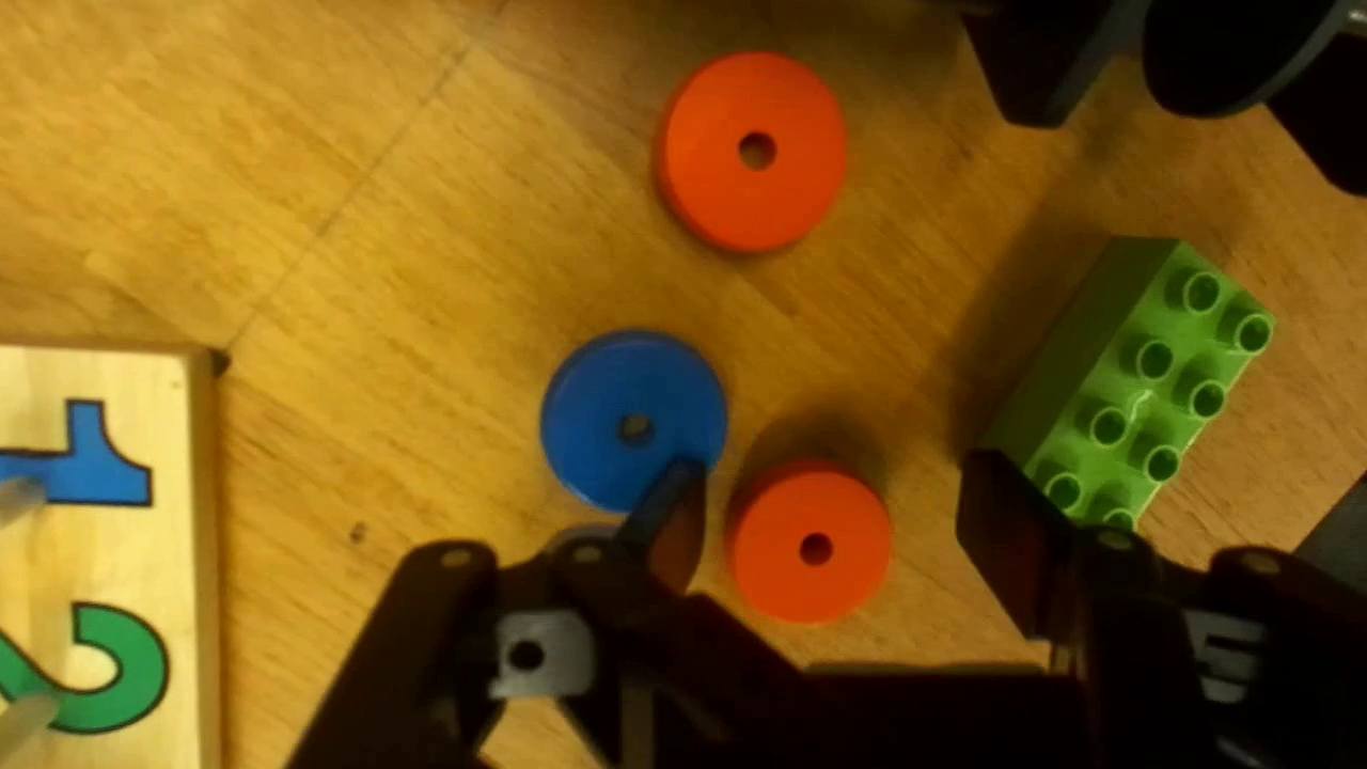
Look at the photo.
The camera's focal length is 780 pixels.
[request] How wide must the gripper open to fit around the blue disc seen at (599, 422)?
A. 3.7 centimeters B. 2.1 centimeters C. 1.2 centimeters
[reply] A.
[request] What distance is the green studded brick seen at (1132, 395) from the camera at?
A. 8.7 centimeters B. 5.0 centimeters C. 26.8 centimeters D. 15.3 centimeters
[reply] D.
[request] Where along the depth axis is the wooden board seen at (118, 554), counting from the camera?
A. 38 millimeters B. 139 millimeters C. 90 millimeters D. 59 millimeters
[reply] B.
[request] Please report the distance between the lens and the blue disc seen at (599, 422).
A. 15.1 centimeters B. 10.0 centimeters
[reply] A.
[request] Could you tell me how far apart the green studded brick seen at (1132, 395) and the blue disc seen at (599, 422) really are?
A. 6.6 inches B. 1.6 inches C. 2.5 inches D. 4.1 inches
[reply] D.
